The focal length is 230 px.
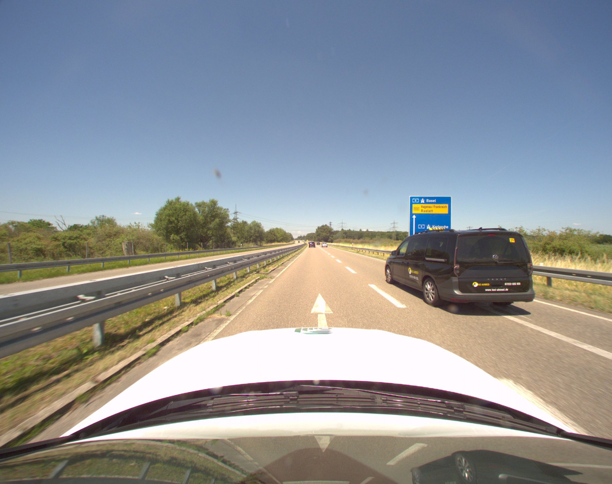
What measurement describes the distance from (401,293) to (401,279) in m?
0.74

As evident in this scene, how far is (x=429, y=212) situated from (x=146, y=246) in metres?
36.2

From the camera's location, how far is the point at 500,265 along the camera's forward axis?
3.79m

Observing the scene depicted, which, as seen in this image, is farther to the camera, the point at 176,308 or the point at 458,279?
the point at 176,308

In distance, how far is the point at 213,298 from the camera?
589cm

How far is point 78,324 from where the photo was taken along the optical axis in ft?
9.29

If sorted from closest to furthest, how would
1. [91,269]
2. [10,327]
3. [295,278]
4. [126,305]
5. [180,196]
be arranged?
[10,327]
[126,305]
[295,278]
[91,269]
[180,196]

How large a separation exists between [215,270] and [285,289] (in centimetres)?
218

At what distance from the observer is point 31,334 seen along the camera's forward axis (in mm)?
2362

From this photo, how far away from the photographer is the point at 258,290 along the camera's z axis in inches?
288

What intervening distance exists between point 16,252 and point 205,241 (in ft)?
110

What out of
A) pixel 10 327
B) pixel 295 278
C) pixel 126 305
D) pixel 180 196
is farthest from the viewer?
pixel 180 196

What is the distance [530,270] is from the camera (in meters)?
7.27

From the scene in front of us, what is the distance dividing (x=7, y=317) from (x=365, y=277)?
9.04 metres

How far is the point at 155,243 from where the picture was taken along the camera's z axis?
34.2 meters

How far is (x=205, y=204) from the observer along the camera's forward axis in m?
50.6

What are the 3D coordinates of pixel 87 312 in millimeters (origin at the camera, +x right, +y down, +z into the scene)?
(-2957, 938, 3032)

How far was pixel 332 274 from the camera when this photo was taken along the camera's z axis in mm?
10628

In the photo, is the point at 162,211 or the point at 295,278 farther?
the point at 162,211

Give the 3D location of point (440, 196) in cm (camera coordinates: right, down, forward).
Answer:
(1034, -347, 1814)

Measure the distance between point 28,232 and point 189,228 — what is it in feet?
62.2

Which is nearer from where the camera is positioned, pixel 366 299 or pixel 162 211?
pixel 366 299

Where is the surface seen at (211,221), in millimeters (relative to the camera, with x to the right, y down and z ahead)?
(-20990, -3988, 48864)
